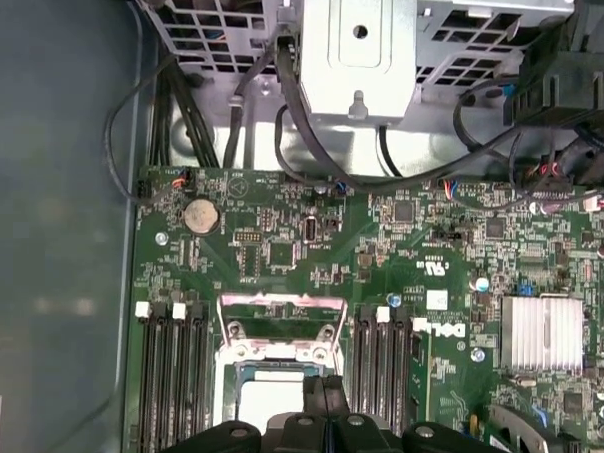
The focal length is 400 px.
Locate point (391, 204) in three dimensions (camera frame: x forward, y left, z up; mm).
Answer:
(247, -55, 14)

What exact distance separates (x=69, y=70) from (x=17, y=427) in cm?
14.2

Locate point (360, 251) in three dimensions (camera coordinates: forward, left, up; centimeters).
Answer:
(24.4, -3.6, -1.5)

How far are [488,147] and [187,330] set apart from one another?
206 millimetres

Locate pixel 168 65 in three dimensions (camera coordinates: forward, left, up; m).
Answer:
(0.241, 0.082, 0.099)

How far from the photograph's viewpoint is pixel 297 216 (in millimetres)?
244

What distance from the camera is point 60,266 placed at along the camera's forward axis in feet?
0.543

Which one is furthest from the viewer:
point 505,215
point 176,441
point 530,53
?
point 505,215

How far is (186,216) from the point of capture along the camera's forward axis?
0.769 feet

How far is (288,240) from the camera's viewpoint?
0.242 m

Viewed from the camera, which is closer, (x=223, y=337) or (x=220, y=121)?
(x=223, y=337)

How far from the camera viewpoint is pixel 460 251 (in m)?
0.247

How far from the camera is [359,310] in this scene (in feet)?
0.783

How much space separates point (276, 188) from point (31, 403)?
0.158 m

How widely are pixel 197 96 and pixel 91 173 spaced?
101 mm

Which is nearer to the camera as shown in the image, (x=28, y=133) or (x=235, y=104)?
(x=28, y=133)

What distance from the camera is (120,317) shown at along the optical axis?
0.747ft

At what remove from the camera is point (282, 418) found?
11.0 centimetres

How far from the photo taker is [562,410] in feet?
0.801

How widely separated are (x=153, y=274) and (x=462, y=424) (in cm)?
21.0

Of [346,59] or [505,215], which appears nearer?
[346,59]

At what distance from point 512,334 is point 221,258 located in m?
0.180

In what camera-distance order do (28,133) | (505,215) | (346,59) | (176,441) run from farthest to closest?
(505,215) > (176,441) > (346,59) > (28,133)
